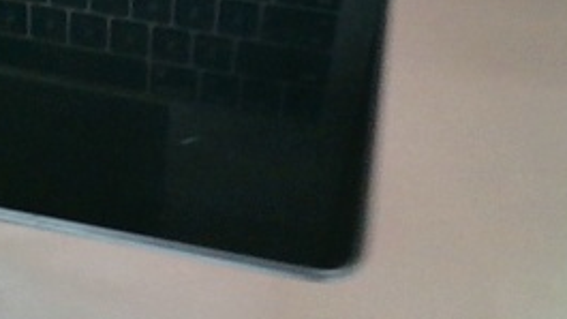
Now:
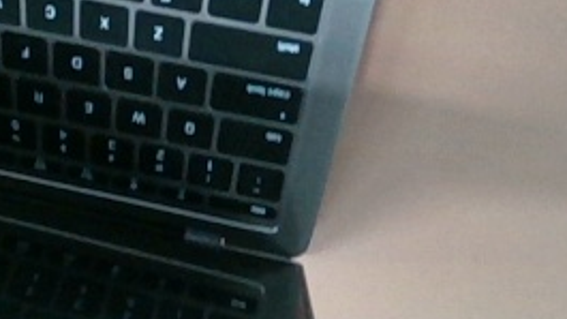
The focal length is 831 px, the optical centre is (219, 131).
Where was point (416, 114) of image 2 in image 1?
out of view
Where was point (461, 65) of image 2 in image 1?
out of view
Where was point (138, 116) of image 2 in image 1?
out of view
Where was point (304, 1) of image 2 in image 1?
out of view
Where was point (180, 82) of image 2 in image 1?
out of view
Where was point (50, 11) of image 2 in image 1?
out of view
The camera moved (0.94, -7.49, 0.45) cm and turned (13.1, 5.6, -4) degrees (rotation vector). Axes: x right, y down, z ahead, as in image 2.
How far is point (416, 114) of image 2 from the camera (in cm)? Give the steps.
Match in image 1: out of view, so can't triangulate
Depth by eye ≈ 28.9 cm
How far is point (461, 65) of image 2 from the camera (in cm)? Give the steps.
Match in image 1: out of view, so can't triangulate
Depth by eye ≈ 27.4 cm
